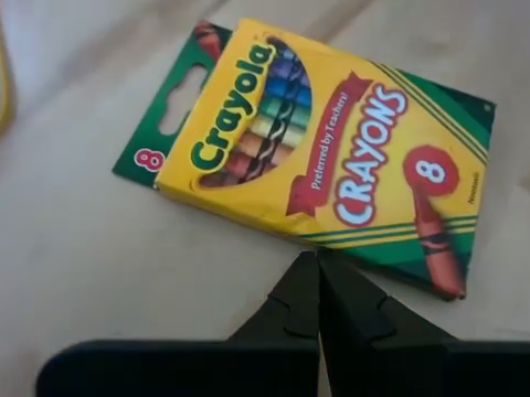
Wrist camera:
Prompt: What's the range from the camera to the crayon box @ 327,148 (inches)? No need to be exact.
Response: about 4 in

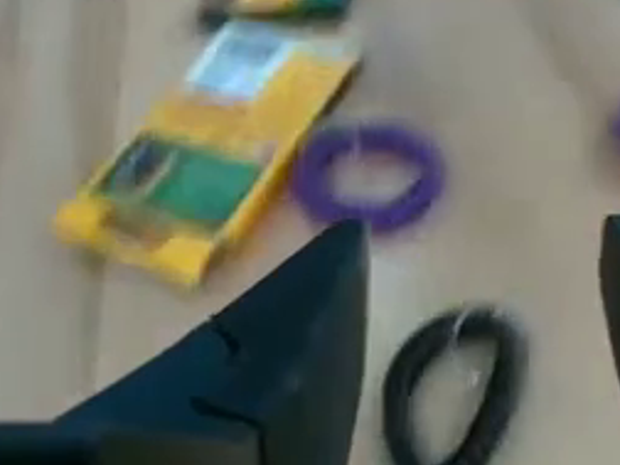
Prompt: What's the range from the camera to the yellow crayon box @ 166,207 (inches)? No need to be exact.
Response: about 11 in

